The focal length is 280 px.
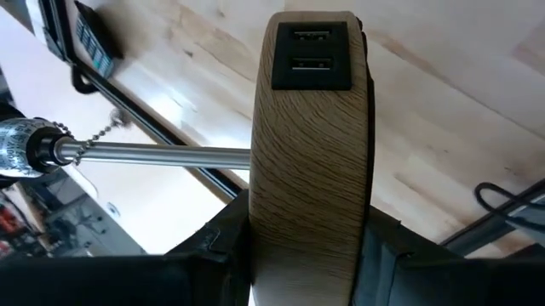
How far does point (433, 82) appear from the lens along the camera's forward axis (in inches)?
11.71

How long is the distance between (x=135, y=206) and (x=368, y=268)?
3.629ft

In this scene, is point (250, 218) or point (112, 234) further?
point (112, 234)

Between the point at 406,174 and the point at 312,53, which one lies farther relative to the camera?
the point at 406,174

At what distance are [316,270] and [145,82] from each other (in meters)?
0.608

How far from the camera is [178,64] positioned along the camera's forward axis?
1.640 ft

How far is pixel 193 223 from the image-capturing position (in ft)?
2.692

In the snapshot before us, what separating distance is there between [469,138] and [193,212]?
682mm

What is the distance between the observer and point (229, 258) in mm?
61

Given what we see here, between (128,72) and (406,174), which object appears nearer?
(406,174)

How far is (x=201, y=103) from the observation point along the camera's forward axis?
1.697 ft

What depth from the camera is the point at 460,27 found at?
0.862 feet

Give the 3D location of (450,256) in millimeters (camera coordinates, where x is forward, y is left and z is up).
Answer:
(59, -38, -22)

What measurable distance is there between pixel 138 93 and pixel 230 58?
0.993 ft

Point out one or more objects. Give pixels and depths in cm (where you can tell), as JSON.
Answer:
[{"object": "thin metal stem", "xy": [162, 155]}, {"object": "round wooden disc", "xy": [310, 153], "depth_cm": 7.6}]

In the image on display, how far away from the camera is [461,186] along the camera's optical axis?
33.4 cm

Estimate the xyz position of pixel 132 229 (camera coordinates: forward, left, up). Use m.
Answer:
(1.186, 0.614, -0.318)

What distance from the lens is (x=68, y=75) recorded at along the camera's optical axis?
794 millimetres
